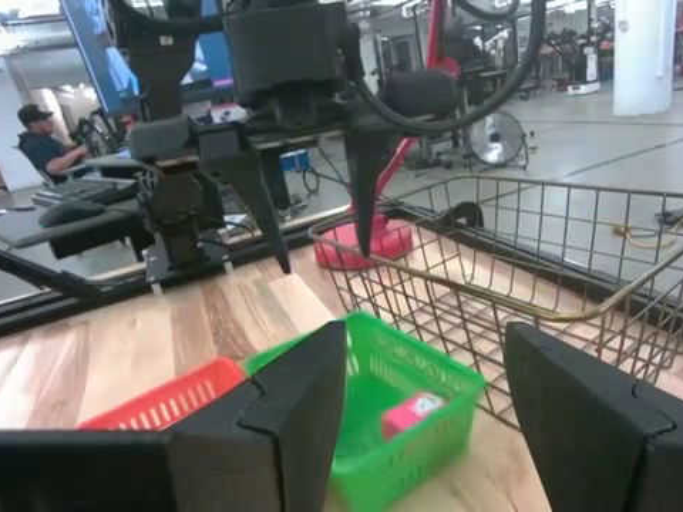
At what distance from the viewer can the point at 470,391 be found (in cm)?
28.5

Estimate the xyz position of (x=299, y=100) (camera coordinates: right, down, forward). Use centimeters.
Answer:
(-2.3, -8.7, 26.2)

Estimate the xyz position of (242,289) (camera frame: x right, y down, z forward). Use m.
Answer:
(-0.135, 0.046, 0.657)

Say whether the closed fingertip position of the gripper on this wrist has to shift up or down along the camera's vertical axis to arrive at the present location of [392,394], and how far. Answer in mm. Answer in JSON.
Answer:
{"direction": "down", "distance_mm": 95}

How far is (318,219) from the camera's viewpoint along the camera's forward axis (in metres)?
0.860

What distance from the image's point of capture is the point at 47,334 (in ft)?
2.070

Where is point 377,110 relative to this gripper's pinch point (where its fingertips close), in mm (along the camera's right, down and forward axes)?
(0, -99, 145)

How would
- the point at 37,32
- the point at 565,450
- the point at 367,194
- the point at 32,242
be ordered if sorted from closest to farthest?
the point at 565,450 < the point at 367,194 < the point at 32,242 < the point at 37,32

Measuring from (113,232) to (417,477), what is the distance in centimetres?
90.4

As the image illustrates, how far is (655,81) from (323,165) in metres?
3.127

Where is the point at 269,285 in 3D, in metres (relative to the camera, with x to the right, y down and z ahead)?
(-0.097, 0.040, 0.649)

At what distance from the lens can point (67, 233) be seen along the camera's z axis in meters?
0.954

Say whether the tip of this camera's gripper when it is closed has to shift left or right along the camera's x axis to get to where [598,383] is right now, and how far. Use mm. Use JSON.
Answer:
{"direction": "right", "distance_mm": 20}

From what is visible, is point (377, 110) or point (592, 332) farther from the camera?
point (592, 332)

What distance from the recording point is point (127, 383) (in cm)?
48.2

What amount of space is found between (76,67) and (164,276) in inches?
177.70

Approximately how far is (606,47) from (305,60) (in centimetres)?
522.5

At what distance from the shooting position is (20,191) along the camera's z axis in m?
4.408

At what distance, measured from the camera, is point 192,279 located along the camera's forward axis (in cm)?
71.6

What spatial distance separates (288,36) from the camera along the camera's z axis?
0.230 m

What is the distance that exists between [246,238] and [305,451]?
0.765 metres

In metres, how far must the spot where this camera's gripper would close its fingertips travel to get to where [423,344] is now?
0.240

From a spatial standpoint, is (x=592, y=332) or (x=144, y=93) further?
(x=144, y=93)

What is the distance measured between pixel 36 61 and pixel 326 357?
520.0cm

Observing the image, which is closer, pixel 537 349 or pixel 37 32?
pixel 537 349

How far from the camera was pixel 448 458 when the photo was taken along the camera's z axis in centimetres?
30.1

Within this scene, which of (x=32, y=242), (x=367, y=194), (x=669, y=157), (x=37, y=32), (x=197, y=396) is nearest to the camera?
(x=367, y=194)
